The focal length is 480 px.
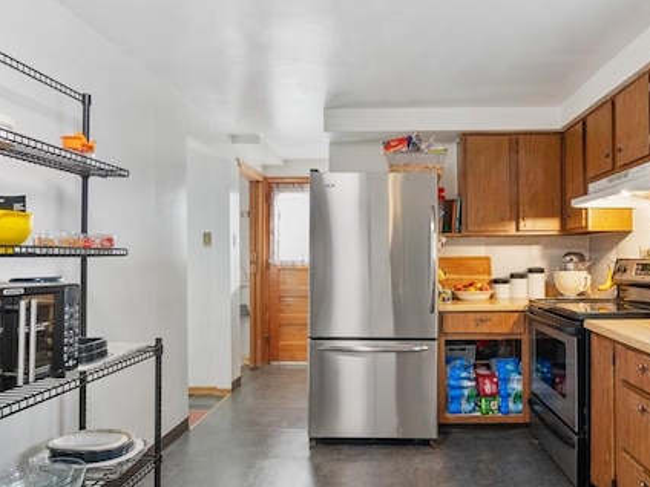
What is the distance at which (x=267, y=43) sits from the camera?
8.44 feet

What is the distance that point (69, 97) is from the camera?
233 cm

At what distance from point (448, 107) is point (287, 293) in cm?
284

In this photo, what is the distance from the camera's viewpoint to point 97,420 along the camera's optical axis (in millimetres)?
2501

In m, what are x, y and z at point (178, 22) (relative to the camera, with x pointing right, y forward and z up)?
(-0.66, 2.40, 1.03)

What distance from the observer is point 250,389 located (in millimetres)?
4480

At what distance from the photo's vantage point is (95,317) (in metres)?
2.46

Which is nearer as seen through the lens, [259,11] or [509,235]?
[259,11]

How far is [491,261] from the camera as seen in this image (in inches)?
144

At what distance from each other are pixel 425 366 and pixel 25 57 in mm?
2509

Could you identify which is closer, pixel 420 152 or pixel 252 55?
pixel 252 55

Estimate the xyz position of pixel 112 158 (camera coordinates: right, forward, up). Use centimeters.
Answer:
(-106, 266, 43)

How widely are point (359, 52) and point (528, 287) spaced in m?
2.05

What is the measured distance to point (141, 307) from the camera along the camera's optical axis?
2.86 m

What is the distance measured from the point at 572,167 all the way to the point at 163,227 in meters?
2.70

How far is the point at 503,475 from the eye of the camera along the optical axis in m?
2.46

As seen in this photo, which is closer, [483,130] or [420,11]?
[420,11]

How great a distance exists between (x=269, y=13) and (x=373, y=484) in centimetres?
235

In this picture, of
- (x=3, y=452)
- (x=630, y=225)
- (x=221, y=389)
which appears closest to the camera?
(x=3, y=452)

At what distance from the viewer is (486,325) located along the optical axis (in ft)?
10.1

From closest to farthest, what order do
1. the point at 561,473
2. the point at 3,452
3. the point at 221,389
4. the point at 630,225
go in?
the point at 3,452 → the point at 561,473 → the point at 630,225 → the point at 221,389

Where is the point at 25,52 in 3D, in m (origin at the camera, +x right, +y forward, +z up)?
(-1.16, 2.12, 0.75)

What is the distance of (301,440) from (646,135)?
2693mm
